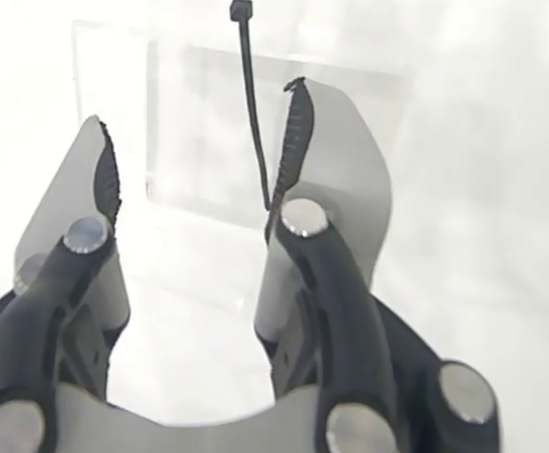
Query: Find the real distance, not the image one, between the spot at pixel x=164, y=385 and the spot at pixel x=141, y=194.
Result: 0.126 m
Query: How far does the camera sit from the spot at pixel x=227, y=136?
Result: 0.169 m
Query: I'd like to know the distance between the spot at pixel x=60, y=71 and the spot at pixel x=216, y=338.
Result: 0.146 m
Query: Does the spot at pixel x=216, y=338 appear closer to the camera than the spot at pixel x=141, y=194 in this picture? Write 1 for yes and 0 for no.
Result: 0
